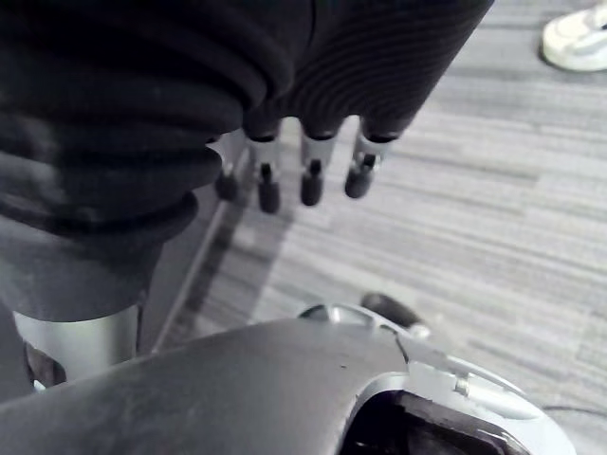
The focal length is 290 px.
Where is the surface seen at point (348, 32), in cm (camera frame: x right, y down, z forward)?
(1.3, -4.9, 6.9)

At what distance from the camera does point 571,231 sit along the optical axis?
1.490ft

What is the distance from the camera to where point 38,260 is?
2.19 inches

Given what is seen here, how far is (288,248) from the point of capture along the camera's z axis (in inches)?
25.47

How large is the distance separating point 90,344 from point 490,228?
1.901 ft

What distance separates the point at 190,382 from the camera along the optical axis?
8.7cm

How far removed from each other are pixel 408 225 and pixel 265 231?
1.039ft

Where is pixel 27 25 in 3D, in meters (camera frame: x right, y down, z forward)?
(-0.044, -0.035, 0.045)

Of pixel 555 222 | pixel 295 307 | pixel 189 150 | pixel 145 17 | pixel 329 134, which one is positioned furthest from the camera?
pixel 295 307

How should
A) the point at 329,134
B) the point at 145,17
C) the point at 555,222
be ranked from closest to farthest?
1. the point at 145,17
2. the point at 329,134
3. the point at 555,222

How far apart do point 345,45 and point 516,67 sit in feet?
2.19

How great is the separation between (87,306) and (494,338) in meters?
0.56

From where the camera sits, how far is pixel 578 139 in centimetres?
47.4

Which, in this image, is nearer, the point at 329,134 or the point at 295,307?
the point at 329,134

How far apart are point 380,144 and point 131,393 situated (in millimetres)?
140

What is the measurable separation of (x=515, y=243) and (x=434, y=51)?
0.53 metres

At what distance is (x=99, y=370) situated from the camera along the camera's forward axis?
0.09 metres

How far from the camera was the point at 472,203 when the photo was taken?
519mm

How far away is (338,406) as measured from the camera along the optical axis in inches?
3.96

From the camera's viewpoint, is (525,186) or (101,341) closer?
(101,341)

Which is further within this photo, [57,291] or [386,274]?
[386,274]

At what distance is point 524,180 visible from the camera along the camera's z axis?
19.43 inches

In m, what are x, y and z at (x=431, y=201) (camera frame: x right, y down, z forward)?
(0.256, -0.070, 0.548)
